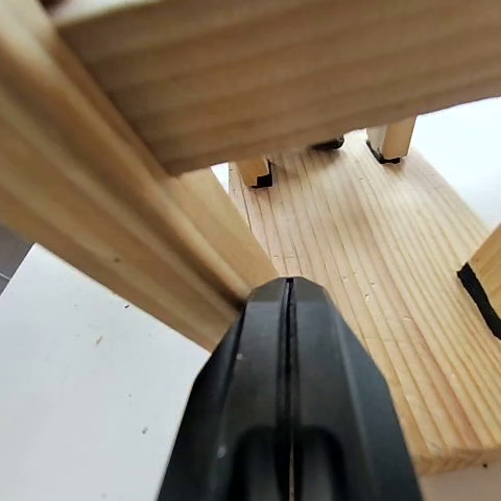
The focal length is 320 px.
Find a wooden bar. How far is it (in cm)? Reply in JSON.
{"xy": [65, 174], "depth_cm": 5.8}
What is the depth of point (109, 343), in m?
0.176
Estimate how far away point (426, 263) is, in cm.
15.1
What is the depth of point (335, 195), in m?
0.194
